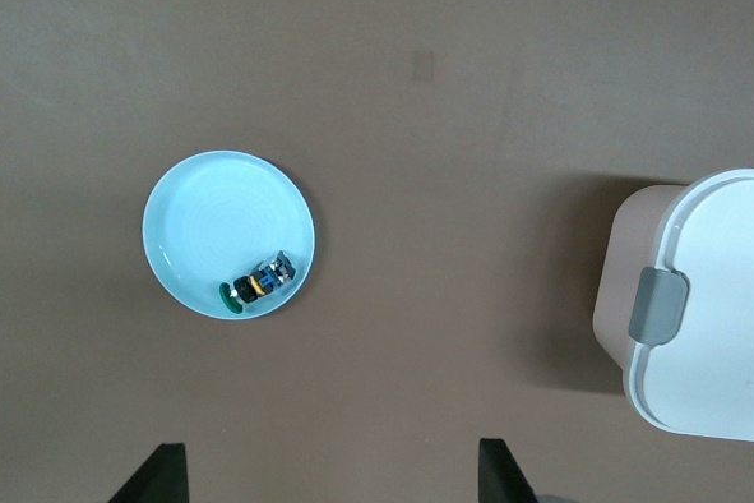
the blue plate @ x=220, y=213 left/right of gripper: left
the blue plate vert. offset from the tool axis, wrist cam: up: 83 mm
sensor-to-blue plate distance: 538 mm
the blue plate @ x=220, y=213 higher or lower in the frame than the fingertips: higher
